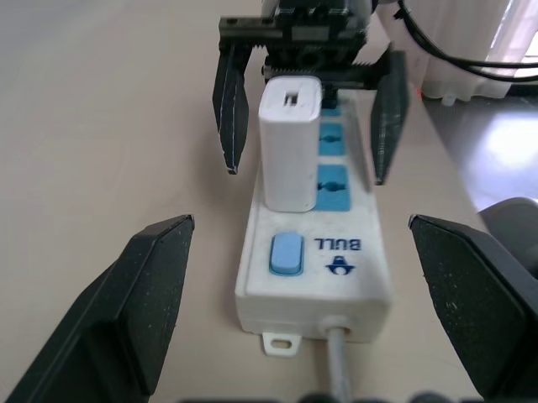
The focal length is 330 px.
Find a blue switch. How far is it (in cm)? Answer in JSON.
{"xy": [286, 253], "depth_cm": 12.4}
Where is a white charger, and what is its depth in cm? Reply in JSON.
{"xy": [287, 151], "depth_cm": 11.9}
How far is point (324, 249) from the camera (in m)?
0.127
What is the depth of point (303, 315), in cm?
12.2
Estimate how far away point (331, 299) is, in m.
0.113
